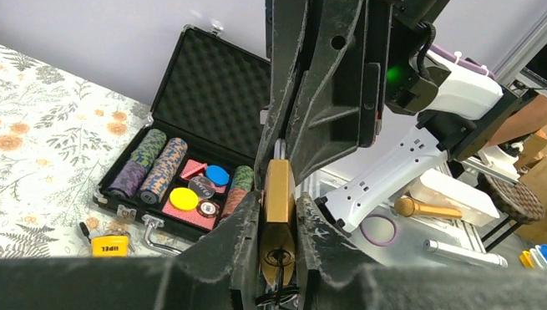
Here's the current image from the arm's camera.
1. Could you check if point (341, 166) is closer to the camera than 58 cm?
no
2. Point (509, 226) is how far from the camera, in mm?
1719
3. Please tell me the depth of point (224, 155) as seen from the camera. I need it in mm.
754
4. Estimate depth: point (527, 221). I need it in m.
1.533
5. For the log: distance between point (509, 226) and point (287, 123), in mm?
1966
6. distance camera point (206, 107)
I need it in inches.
29.3
